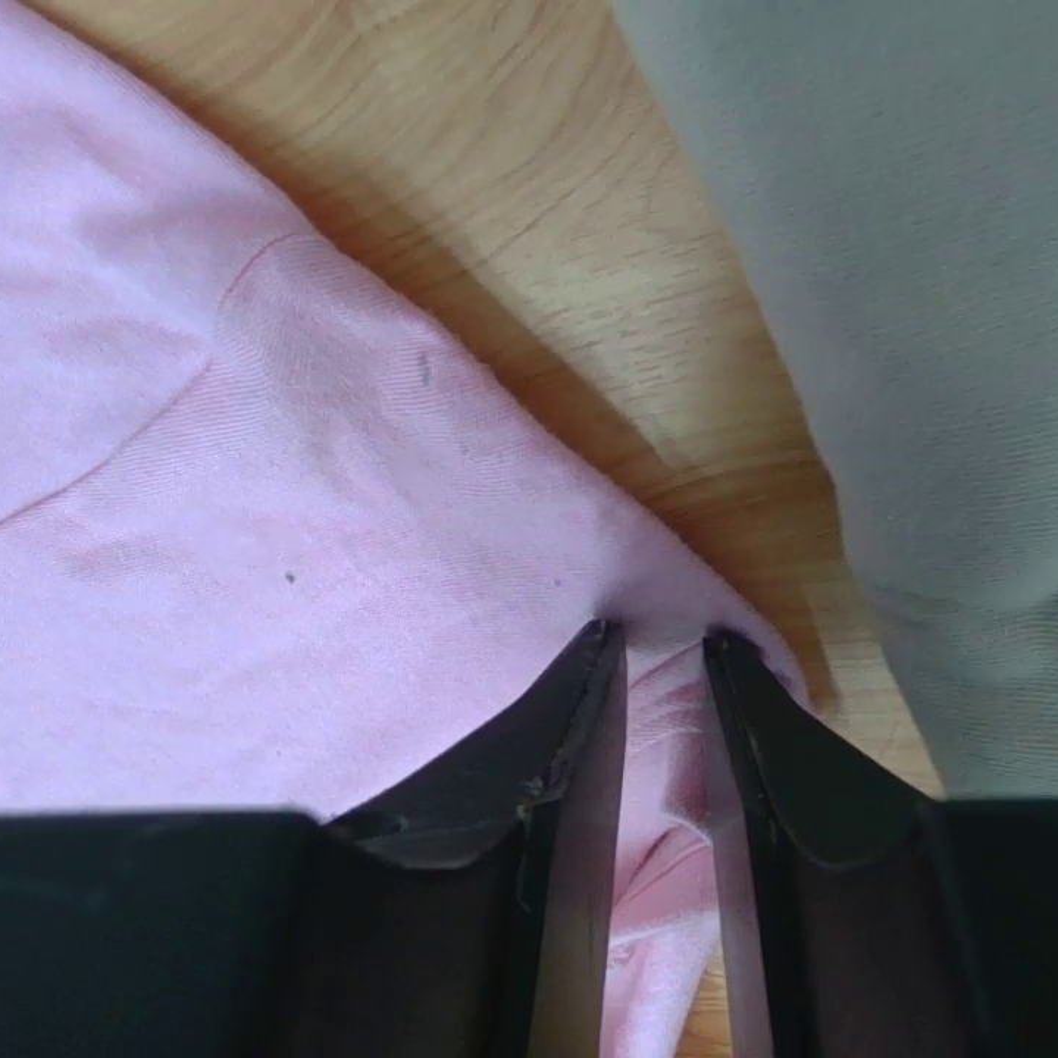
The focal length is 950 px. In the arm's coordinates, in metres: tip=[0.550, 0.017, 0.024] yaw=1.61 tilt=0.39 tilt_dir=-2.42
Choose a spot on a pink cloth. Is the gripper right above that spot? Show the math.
Pink cloth: pixel (177, 545)
Going straight down, the gripper lands at: (660, 635)
Gap right in the picture ≈ -0.086 m
Gap up in the picture ≈ 0.005 m
Picture right, in the arm's axes = (cos(yaw), sin(yaw)) = (cos(1.61), sin(1.61)) = (-0.039, 0.999)
Picture up, in the arm's axes = (-sin(yaw), cos(yaw)) = (-0.999, -0.039)
Move = gap right * picture right + gap up * picture up = -0.086 * (-0.039, 0.999) + 0.005 * (-0.999, -0.039) = (-0.002, -0.086) m
Target = tip + move = (0.550, 0.017) + (-0.002, -0.086) = (0.548, -0.069) m
Length of the move = sqrt((-0.002)^2 + (-0.086)^2) = 0.086 m
Lined up (within 0.02 m)? 0.086 >= 0.02, so no
